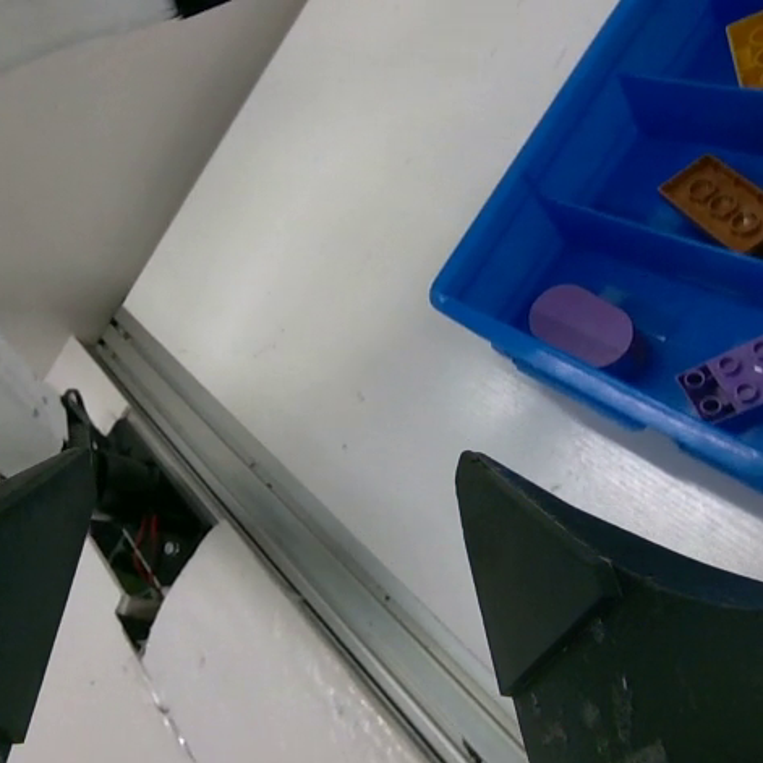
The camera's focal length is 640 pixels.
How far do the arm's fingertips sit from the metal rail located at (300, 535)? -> 35.5 centimeters.
